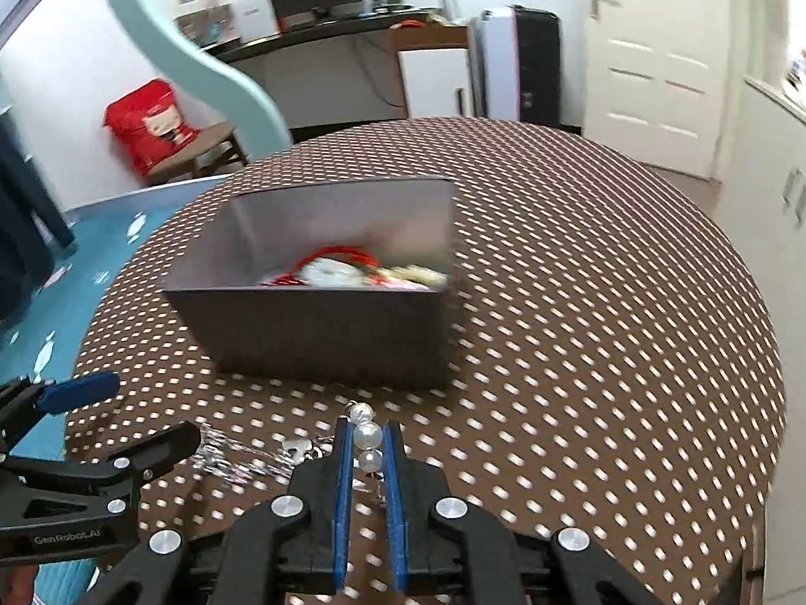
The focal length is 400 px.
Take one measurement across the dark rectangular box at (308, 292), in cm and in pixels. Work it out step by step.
Physical size ≈ 11.3 cm
Edge pixels: (308, 184), (308, 380)
Size in the image = 380 − 184 = 196 px
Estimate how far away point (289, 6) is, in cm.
156.3
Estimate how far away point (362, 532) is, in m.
0.156
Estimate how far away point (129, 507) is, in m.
0.112
